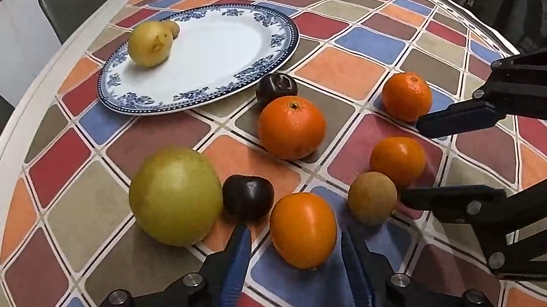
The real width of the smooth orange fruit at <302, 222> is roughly 31 millimetres.
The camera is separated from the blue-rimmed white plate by 241 millimetres.
